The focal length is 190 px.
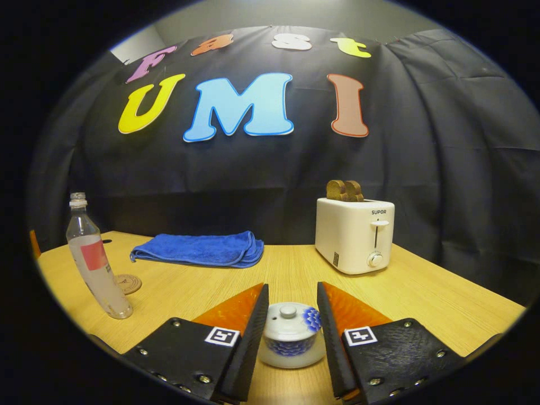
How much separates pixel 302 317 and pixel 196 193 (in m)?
0.493

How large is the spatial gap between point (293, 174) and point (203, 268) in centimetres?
37.4

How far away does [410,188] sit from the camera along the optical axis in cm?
47.3

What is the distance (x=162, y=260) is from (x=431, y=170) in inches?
34.55

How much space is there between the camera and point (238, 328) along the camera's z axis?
0.074 metres

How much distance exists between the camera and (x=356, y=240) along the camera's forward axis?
0.294 metres

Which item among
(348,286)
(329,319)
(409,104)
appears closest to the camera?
(329,319)

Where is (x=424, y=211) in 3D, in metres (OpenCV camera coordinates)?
(0.521, 0.032, 0.438)

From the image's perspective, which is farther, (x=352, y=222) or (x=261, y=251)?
(x=261, y=251)

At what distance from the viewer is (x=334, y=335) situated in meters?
0.061

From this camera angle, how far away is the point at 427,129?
411mm

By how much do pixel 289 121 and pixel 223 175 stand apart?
0.271m

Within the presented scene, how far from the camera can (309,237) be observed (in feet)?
1.758

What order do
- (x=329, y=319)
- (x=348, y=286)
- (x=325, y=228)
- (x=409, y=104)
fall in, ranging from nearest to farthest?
1. (x=329, y=319)
2. (x=348, y=286)
3. (x=325, y=228)
4. (x=409, y=104)

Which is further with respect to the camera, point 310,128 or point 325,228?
point 310,128

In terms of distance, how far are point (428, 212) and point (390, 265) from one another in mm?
302

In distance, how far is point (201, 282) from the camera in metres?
0.302

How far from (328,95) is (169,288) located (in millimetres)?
757

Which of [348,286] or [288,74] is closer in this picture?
[348,286]

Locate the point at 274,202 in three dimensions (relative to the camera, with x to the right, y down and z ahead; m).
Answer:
(0.014, -0.001, 0.524)

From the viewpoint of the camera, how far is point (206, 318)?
8.0 centimetres

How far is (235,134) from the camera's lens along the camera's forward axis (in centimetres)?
49.9

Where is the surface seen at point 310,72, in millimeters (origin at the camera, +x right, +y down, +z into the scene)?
(127, -558, 488)
